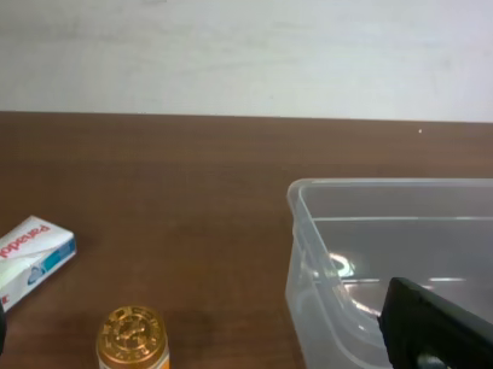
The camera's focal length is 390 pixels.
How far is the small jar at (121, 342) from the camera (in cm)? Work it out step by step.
True span ~ 4.0 cm
Opposite edges: (97, 342), (167, 342)
Span in the image = 167 - 97 = 70 px
Depth = focal length * true span / span in the image = 390 * 4.0 / 70 = 22.3 cm
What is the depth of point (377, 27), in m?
0.59
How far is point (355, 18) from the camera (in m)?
0.58
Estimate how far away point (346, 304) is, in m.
0.20
